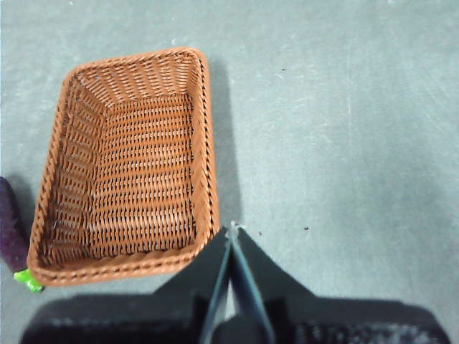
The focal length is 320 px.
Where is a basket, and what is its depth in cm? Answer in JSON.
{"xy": [126, 208], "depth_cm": 39.1}
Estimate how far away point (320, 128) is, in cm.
42.8
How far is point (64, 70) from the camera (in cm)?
52.3
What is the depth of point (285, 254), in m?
0.36
